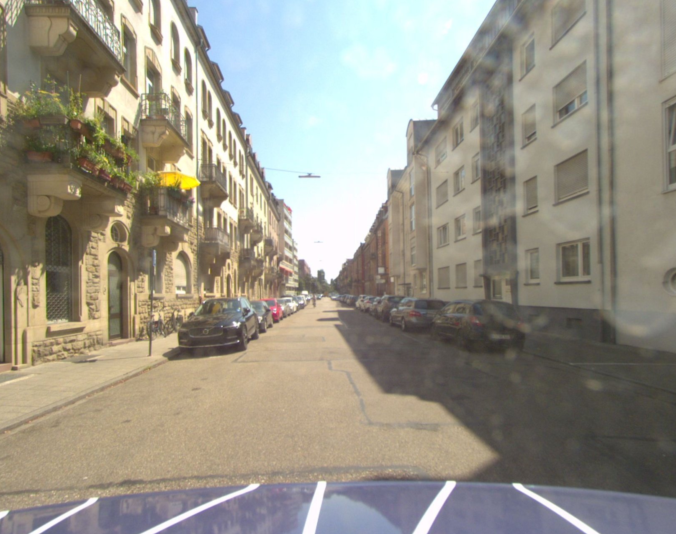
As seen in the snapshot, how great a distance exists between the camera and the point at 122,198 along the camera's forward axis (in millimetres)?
10556

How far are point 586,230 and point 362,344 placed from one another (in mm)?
7935

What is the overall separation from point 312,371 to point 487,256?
13.5 m

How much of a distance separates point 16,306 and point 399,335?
12347mm

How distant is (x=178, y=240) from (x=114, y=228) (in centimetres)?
349

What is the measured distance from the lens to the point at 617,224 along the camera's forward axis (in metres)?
11.2

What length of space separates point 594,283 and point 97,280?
15.0 m

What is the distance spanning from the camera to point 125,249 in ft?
41.6

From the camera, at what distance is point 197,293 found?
66.7 feet

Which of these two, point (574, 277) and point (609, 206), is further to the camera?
point (574, 277)

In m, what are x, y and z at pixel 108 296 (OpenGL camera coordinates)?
(-7.45, -0.96, -11.94)

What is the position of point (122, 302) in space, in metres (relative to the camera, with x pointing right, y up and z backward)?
(-7.45, -1.24, -12.68)

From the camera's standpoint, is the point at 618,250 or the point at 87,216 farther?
the point at 618,250

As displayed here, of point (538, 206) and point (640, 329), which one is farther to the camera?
point (538, 206)

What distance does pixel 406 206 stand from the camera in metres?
38.5

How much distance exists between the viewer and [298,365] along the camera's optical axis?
30.0 feet

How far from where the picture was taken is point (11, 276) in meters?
7.83

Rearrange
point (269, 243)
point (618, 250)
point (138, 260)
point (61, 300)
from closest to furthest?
point (61, 300) < point (618, 250) < point (138, 260) < point (269, 243)

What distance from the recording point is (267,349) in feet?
38.8

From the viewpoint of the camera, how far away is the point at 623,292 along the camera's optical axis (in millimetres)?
10988

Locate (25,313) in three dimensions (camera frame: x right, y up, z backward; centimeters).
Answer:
(-695, -104, -808)

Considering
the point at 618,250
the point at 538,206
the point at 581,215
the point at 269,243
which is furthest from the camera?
the point at 269,243

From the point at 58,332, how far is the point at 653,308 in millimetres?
14873
